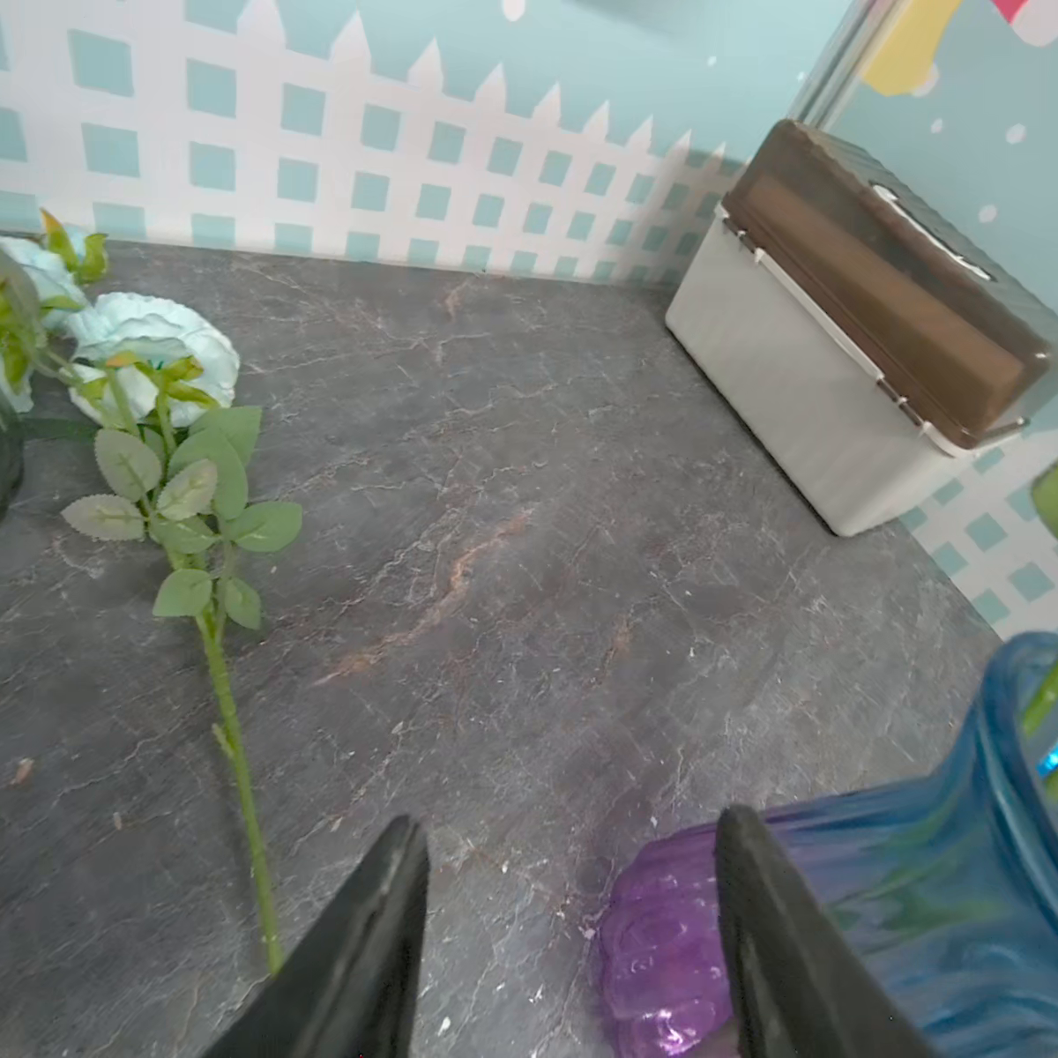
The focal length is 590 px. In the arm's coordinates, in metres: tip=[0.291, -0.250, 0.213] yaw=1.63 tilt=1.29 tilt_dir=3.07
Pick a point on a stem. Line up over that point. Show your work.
Stem: pixel (204, 622)
Spot straight below the gripper: (365, 1024)
Offset right in the image ≈ -0.106 m
Offset up in the image ≈ 0.128 m
Image right, in the arm's axes = (cos(yaw), sin(yaw)) = (cos(1.63), sin(1.63)) = (-0.059, 0.998)
Image up, in the arm's axes = (-sin(yaw), cos(yaw)) = (-0.998, -0.059)
Move = offset right · image right + offset up · image up = -0.106 · (-0.059, 0.998) + 0.128 · (-0.998, -0.059) = (-0.121, -0.113) m
Goal = tip + move = (0.291, -0.250) + (-0.121, -0.113) = (0.170, -0.363) m
Distance to move = √((-0.121)² + (-0.113)²) = 0.166 m
Lined up to begin with (within 0.02 m)? 0.166 ≥ 0.02, so no
